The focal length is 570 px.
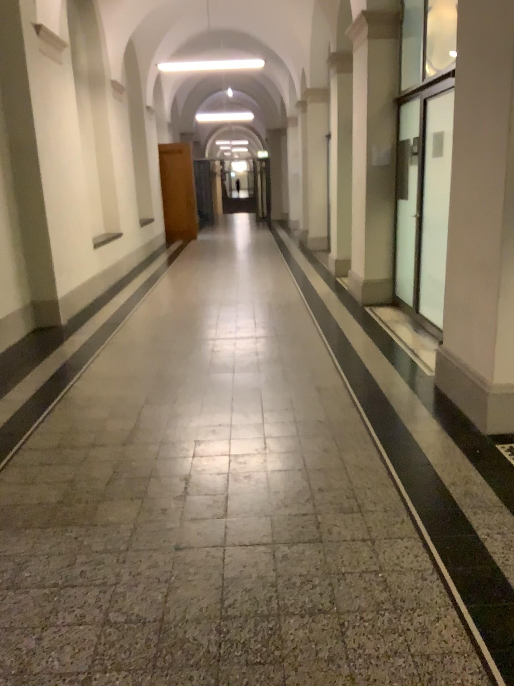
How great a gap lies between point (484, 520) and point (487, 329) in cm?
126

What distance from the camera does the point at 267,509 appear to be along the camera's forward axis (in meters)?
2.61

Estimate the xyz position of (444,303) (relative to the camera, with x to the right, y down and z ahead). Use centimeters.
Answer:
(118, -24, 362)

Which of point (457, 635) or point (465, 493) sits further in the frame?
point (465, 493)

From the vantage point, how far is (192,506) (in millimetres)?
2656

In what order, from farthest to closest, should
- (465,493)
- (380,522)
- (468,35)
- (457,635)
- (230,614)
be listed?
(468,35)
(465,493)
(380,522)
(230,614)
(457,635)

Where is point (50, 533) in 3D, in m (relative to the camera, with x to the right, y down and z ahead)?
(-0.90, 0.83, 2.49)

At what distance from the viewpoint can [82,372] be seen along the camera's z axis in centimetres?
462

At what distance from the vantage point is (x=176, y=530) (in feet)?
8.13

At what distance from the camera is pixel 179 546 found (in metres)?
2.37

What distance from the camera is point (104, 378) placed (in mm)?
4469

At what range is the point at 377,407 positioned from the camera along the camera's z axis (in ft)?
12.2

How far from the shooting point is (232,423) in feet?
11.6

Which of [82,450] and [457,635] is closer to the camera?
[457,635]

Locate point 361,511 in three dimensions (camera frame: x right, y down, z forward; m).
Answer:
(0.46, 0.76, 2.56)

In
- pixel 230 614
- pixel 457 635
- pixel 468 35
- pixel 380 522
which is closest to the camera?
pixel 457 635

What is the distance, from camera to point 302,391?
13.2 ft

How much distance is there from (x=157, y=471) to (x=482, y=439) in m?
1.76

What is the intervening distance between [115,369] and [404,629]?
10.8 feet

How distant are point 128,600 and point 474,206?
274 cm

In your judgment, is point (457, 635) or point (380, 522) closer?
point (457, 635)

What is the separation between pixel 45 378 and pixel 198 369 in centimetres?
118

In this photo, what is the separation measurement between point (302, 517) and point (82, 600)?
97 cm
